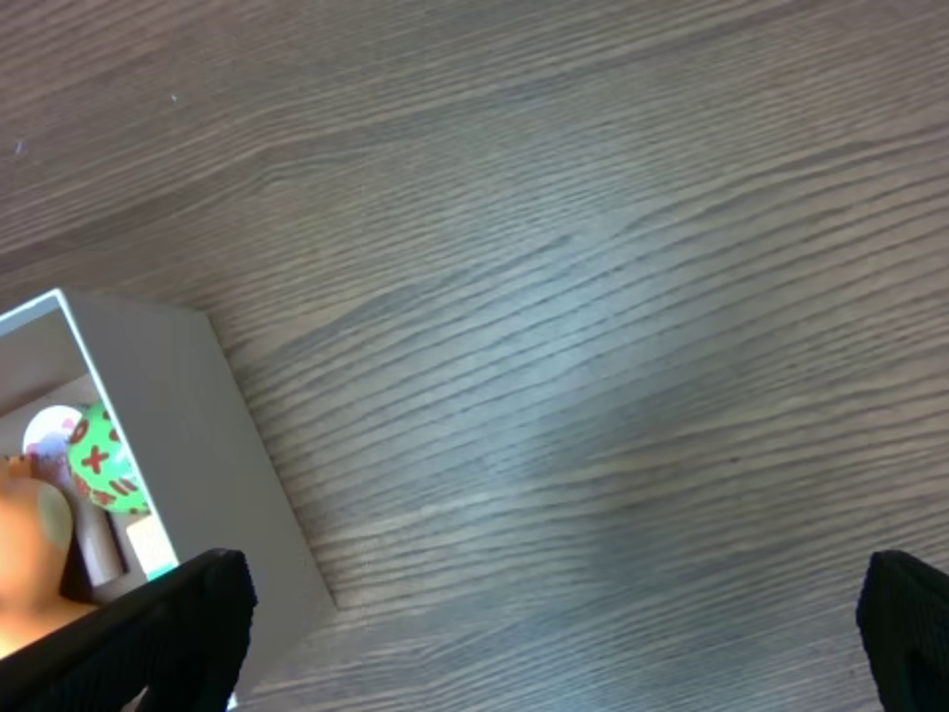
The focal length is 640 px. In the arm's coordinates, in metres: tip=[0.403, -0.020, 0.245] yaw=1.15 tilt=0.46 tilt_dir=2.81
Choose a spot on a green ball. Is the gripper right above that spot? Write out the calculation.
Green ball: at (105, 475)
Going straight down, the gripper lands at: (568, 434)
Gap right in the image ≈ -0.215 m
Gap up in the image ≈ -0.017 m
Image right, in the arm's axes = (cos(yaw), sin(yaw)) = (cos(1.15), sin(1.15)) = (0.408, 0.913)
Image up, in the arm's axes = (-sin(yaw), cos(yaw)) = (-0.913, 0.408)
Move = gap right × image right + gap up × image up = -0.215 × (0.408, 0.913) + (-0.017) × (-0.913, 0.408) = (-0.072, -0.203) m
Target = tip + move = (0.403, -0.020) + (-0.072, -0.203) = (0.331, -0.223) m
Length of the move = √((-0.072)² + (-0.203)²) = 0.215 m
Lined up (within 0.02 m)? 0.215 ≥ 0.02, so no
